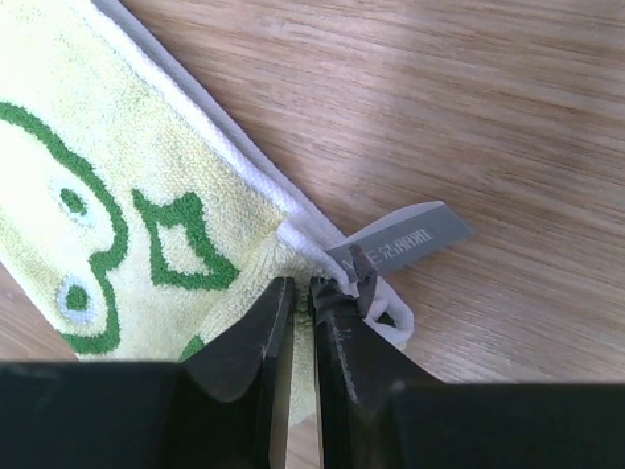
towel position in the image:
(46, 186)
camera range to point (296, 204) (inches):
6
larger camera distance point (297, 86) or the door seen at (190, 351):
Not in frame.
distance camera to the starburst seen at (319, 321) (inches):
No starburst in view.
